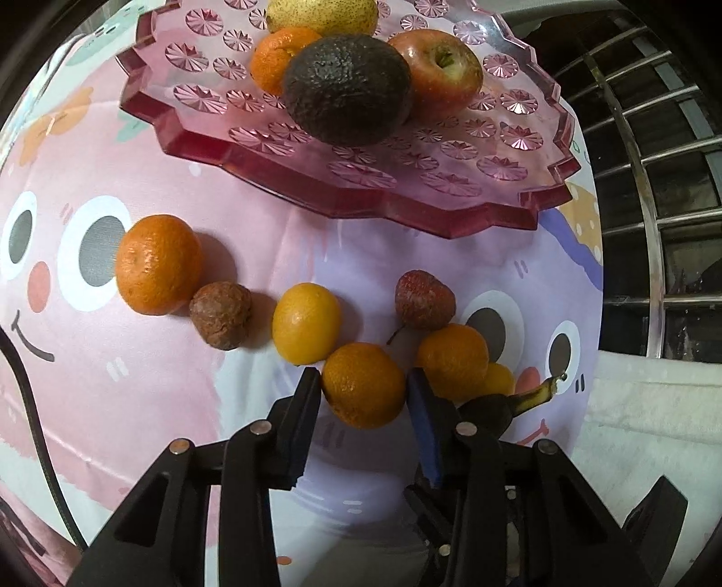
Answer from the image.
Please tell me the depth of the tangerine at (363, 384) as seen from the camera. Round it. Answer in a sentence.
The tangerine at (363, 384) lies at roughly 11 cm from the camera.
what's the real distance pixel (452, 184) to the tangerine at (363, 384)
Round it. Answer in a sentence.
Pixel (452, 184) and the tangerine at (363, 384) are 9 cm apart.
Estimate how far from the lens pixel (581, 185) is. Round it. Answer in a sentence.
Looking through the camera, pixel (581, 185) is about 22 cm away.
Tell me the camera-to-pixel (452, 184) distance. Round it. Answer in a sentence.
The depth of pixel (452, 184) is 11 cm.
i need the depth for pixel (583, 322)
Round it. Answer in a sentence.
Seen from the camera, pixel (583, 322) lies at a depth of 21 cm.
